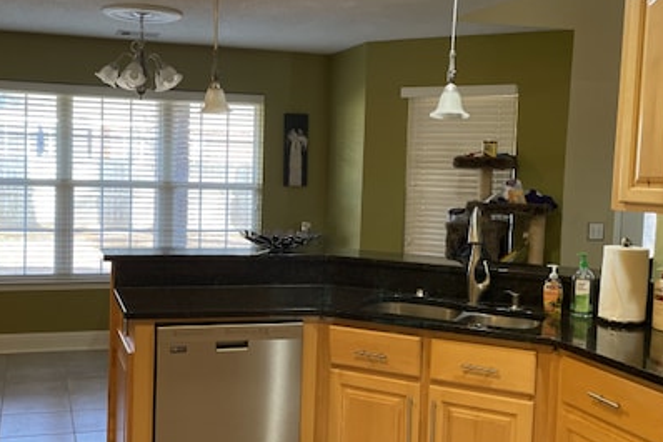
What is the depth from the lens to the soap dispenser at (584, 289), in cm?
295.5
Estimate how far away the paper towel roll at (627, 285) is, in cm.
274.8
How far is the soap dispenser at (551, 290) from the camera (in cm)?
301.2
